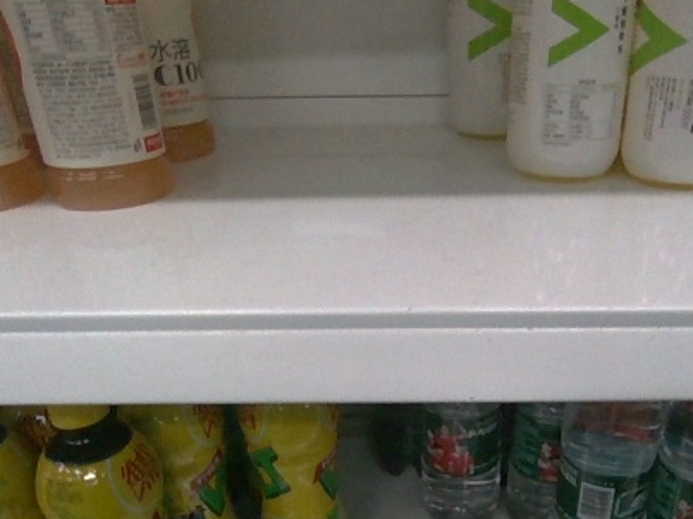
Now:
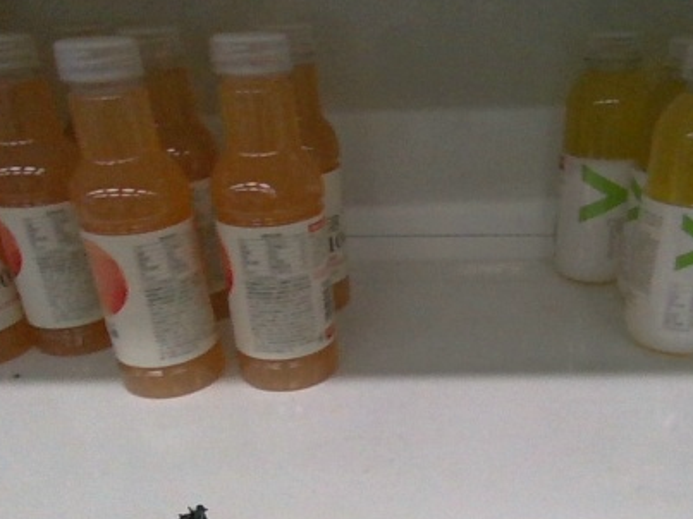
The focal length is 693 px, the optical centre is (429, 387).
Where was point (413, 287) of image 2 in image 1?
[288, 142]
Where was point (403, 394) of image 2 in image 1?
[234, 211]
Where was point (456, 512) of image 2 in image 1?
[245, 294]
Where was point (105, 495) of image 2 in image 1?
out of view
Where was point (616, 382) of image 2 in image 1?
[485, 201]
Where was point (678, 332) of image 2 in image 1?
[559, 147]
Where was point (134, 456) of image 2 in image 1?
out of view
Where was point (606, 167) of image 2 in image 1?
out of view
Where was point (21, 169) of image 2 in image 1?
out of view
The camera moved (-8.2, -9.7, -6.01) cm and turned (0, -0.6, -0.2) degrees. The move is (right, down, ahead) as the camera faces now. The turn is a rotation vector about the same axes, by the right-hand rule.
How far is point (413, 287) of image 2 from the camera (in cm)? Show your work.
In image 1: (288, 142)
Lens distortion: small
With the camera's turn undone = (288, 142) rotated by (0, 0.6, 0.2) degrees = (296, 142)
Parallax in y = 142 − 287 = -145 px
Pixels from centre = 142 − 387 = -245 px
Depth = (focal length × move down − pixels from centre × move ahead) ÷ parallax = (693 × (-9.7) − (-245) × (-6.01)) ÷ (-145) = (-6722.1 − 1472.45) ÷ (-145) = -8194.55 ÷ (-145) = 56.5 cm
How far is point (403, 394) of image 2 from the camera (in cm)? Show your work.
In image 1: (234, 211)
Lens distortion: small
With the camera's turn undone = (234, 211) rotated by (0, 0.6, 0.2) degrees = (242, 211)
Parallax in y = 211 − 394 = -183 px
Pixels from centre = 211 − 387 = -176 px
Depth = (focal length × move down − pixels from centre × move ahead) ÷ parallax = (693 × (-9.7) − (-176) × (-6.01)) ÷ (-183) = (-6722.1 − 1057.76) ÷ (-183) = -7779.86 ÷ (-183) = 42.5 cm
